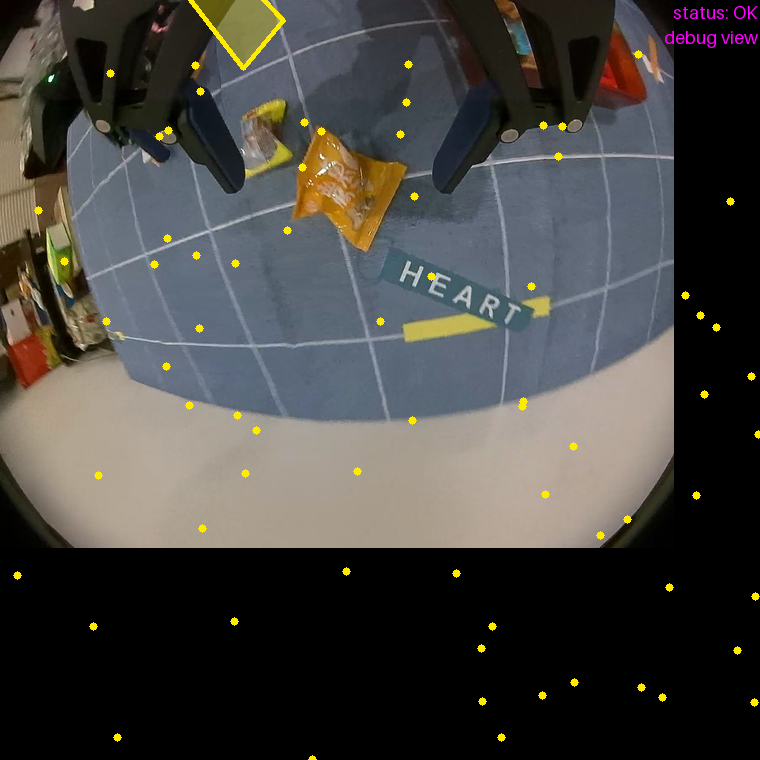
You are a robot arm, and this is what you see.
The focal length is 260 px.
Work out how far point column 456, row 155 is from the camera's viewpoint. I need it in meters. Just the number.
0.082
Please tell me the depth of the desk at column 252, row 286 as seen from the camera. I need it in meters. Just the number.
0.233
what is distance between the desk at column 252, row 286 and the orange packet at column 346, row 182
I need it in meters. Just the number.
0.134
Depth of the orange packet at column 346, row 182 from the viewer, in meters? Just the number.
0.162
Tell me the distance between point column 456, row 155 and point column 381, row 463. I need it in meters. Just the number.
0.257
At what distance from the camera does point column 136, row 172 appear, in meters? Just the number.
0.235
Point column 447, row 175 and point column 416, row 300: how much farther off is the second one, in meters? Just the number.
0.110
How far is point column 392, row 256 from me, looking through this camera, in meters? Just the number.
0.195
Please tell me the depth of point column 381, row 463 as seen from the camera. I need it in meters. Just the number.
0.192
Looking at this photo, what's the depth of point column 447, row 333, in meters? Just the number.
0.201
